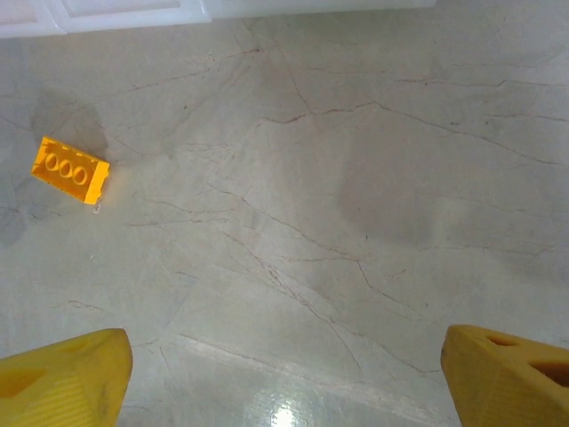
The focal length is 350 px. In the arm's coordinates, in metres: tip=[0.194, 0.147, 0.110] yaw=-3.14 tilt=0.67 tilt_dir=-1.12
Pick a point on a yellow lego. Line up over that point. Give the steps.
Yellow lego: pixel (76, 173)
Where the gripper would land: (347, 303)
Gap right in the image ≈ -0.190 m
Gap up in the image ≈ 0.087 m
Image right, in the arm's axes = (cos(yaw), sin(yaw)) = (cos(-3.14), sin(-3.14)) = (-1.000, -0.002)
Image up, in the arm's axes = (-sin(yaw), cos(yaw)) = (0.002, -1.000)
Move = gap right · image right + gap up · image up = -0.190 · (-1.000, -0.002) + 0.087 · (0.002, -1.000) = (0.190, -0.087) m
Target = tip + move = (0.194, 0.147) + (0.190, -0.087) = (0.384, 0.060) m
Length of the move = √(0.190² + (-0.087)²) = 0.209 m
Already lined up (within 0.02 m)? 0.209 ≥ 0.02, so no
